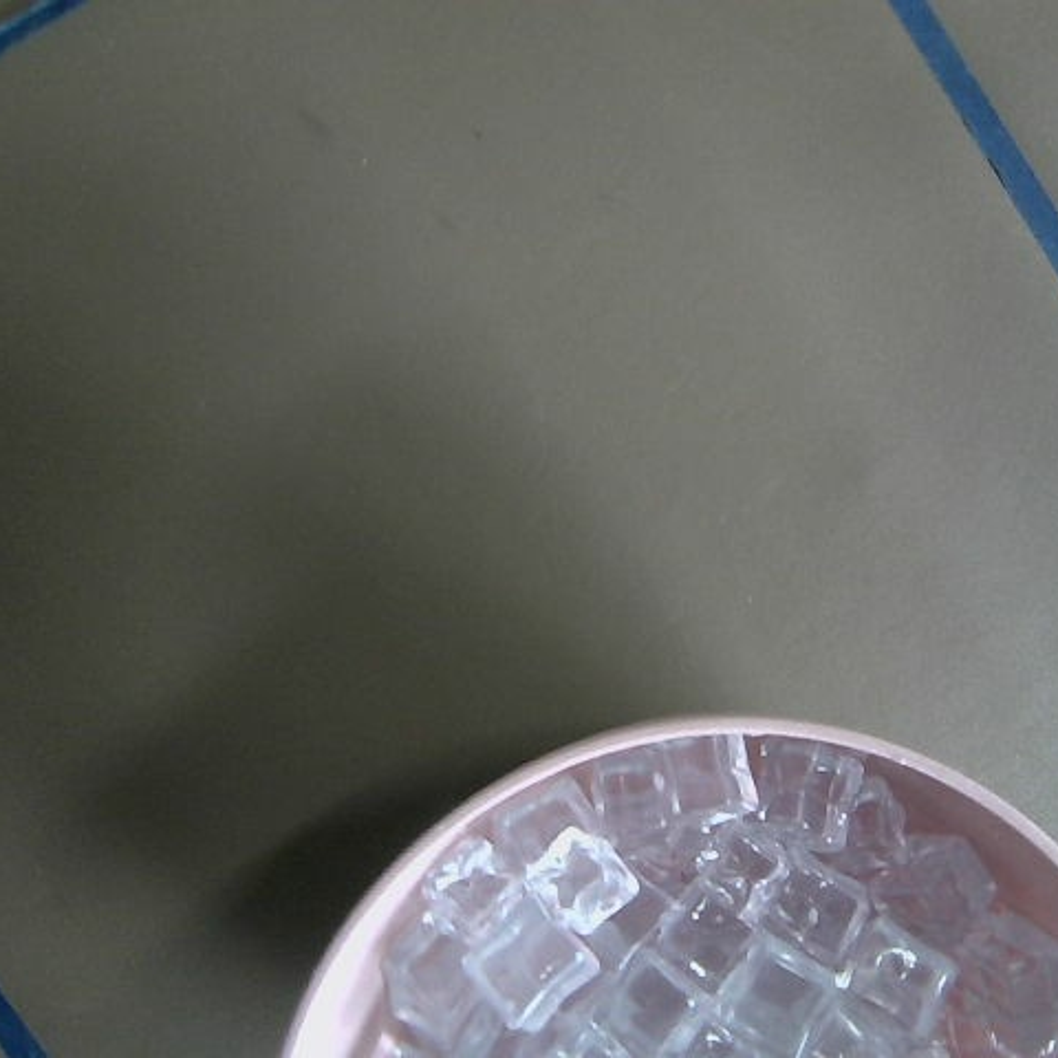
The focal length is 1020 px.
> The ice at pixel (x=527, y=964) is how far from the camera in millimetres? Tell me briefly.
256 millimeters from the camera.
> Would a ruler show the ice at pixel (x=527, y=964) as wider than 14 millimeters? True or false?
True
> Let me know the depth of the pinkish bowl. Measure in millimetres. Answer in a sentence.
The depth is 243 millimeters.
